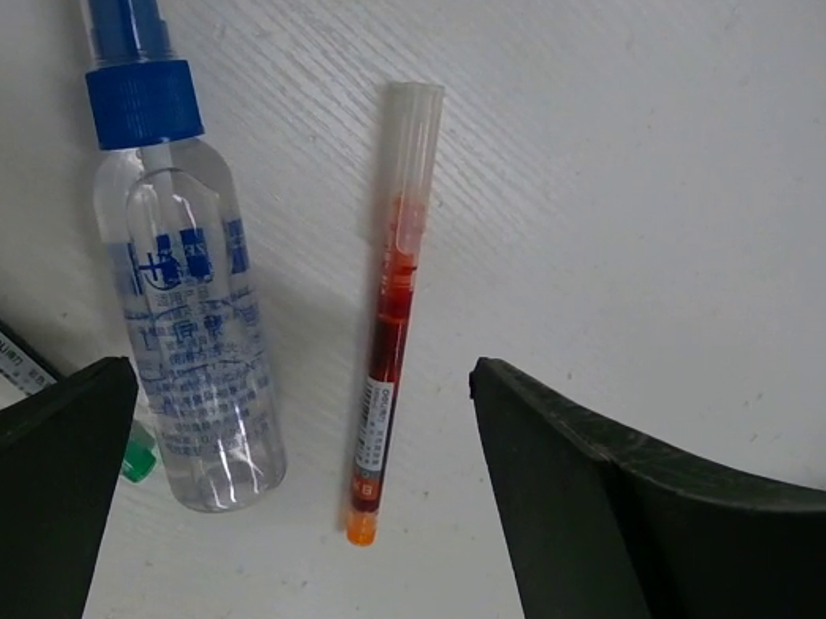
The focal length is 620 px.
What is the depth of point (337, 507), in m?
0.20
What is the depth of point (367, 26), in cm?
15.7
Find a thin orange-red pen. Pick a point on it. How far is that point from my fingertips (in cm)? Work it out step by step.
Where the fingertips would meet: pixel (302, 370), depth ~ 14.9 cm
Thin orange-red pen: pixel (411, 119), depth ~ 16.3 cm
Forward = object depth - fingertip depth = 16.3 - 14.9 = 1.4 cm
Right of the fingertips ~ 2.8 cm
Down from the fingertips ~ -6.5 cm
Distance = sqrt(forward**2 + right**2 + down**2) = sqrt(1.4**2 + 2.8**2 + (-6.5)**2) = 7.2 cm
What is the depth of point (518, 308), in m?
0.20
